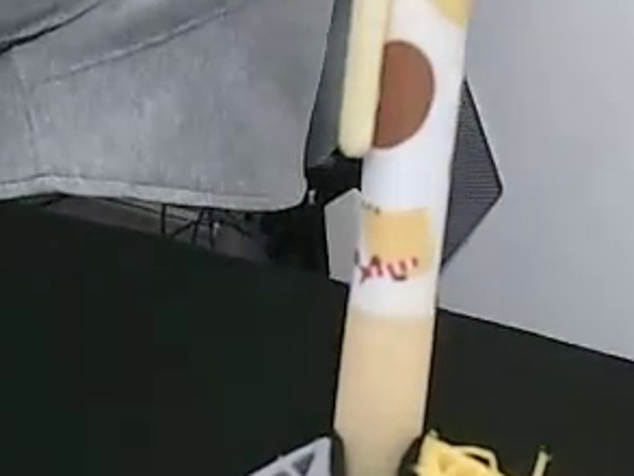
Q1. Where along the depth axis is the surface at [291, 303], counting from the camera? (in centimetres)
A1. 56.9 centimetres

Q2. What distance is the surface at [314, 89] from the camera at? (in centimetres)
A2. 73.3 centimetres

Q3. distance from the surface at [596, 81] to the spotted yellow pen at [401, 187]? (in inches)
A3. 37.8 inches

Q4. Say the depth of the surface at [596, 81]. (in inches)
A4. 41.1 inches

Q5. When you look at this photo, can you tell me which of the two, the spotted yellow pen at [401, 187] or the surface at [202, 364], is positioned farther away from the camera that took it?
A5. the surface at [202, 364]

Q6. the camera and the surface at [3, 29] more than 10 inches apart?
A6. yep

